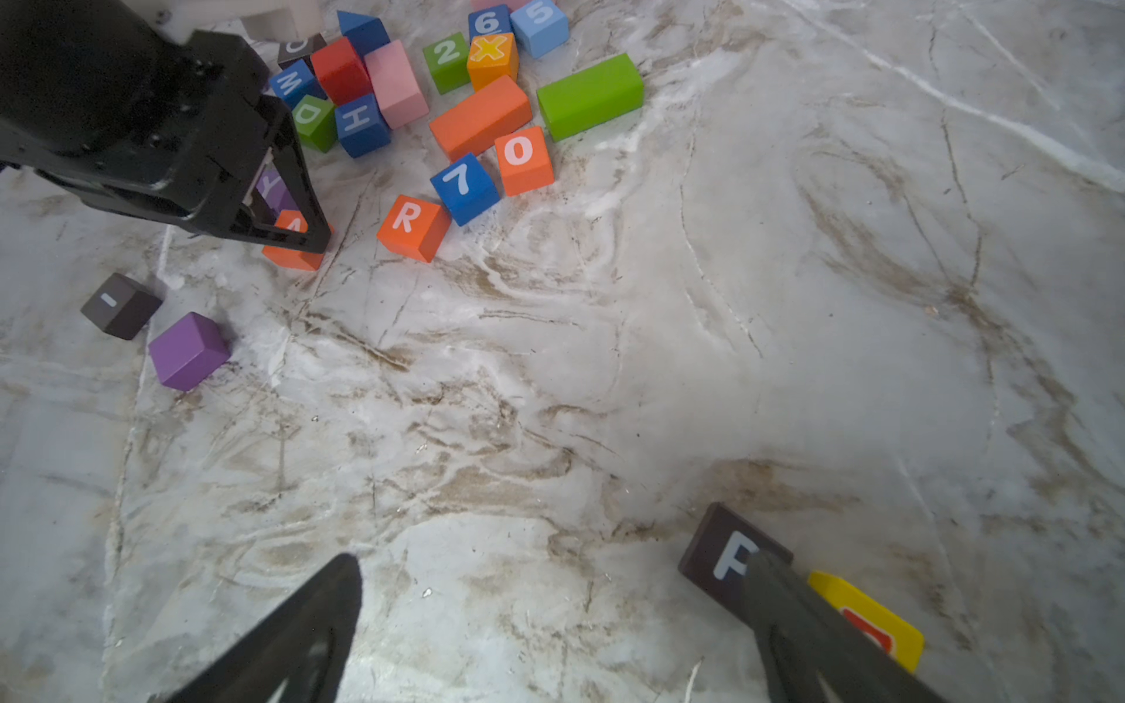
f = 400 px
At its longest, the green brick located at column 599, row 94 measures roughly 61 millimeters.
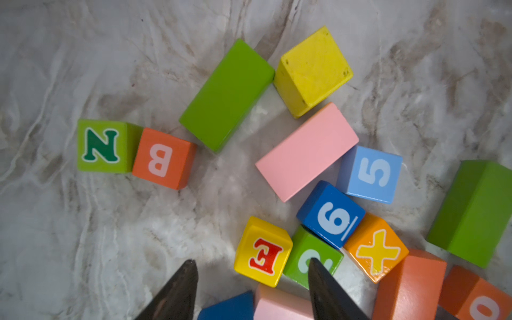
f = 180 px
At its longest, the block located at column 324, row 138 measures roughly 58 millimeters.
